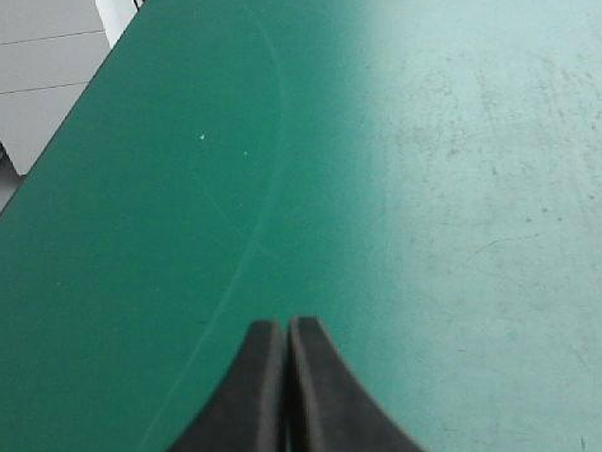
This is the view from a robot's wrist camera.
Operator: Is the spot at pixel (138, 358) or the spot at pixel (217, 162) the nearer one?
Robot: The spot at pixel (138, 358)
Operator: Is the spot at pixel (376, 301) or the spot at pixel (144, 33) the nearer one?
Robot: The spot at pixel (376, 301)
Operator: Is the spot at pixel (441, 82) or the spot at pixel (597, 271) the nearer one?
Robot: The spot at pixel (597, 271)
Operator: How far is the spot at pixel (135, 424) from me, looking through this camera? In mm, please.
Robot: 314 millimetres
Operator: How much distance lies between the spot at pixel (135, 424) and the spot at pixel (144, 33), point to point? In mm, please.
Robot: 458 millimetres
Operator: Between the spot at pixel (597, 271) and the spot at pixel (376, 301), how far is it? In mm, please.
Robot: 119 millimetres
